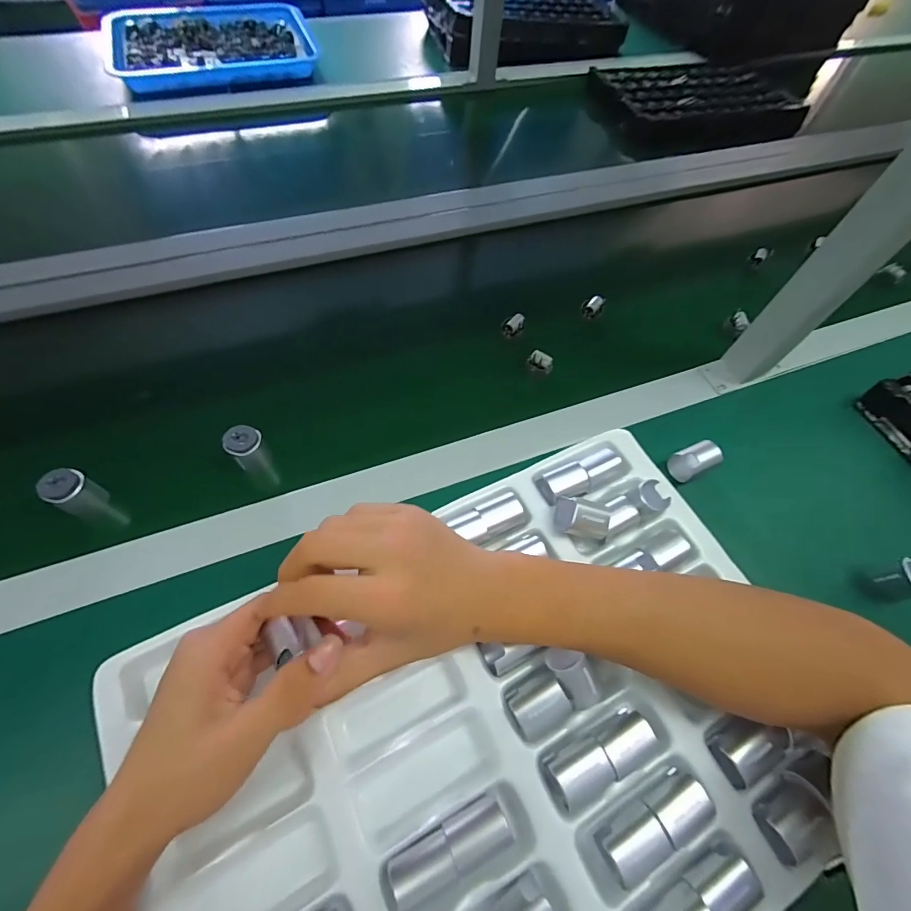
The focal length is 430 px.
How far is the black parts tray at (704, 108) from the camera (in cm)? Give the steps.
Opposite edges: (593, 115), (809, 105)
Real span ≈ 41.5 cm
Span in the image = √((809 − 593)² + (115 − 105)²) = 216 px
Depth = focal length × real span / span in the image = 430 × 41.5 / 216 = 82.6 cm
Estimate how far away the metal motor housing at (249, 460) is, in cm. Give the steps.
Opposite edges: (228, 428), (280, 485)
Real span ≈ 7.1 cm
Span in the image = √((280 − 228)² + (485 − 428)²) = 77 px
Depth = focal length × real span / span in the image = 430 × 7.1 / 77 = 39.6 cm
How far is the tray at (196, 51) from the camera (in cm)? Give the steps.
Opposite edges: (103, 56), (314, 41)
Real span ≈ 36.5 cm
Span in the image = √((314 − 103)² + (56 − 41)²) = 212 px
Depth = focal length × real span / span in the image = 430 × 36.5 / 212 = 74.0 cm
